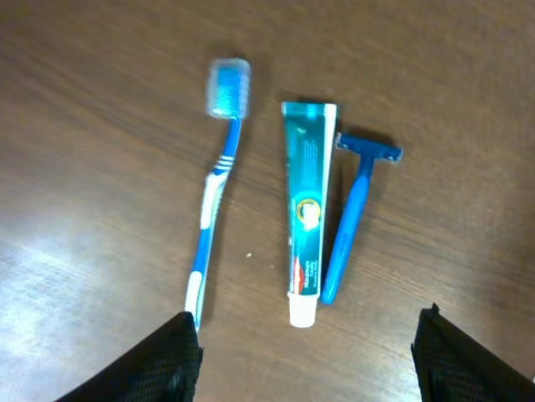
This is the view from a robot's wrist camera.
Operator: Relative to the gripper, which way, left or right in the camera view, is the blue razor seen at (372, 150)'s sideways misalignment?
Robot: Right.
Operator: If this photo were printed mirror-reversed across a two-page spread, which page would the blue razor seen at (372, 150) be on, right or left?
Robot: Left.
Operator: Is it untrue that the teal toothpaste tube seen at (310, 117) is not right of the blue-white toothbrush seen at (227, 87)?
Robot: Yes.
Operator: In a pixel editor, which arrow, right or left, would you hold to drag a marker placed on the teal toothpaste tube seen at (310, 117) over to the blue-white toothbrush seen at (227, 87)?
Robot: Left.
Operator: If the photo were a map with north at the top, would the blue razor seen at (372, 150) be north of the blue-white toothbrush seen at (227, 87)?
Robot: No.
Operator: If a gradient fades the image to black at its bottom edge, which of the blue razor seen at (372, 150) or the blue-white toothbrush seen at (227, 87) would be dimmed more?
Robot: The blue razor.
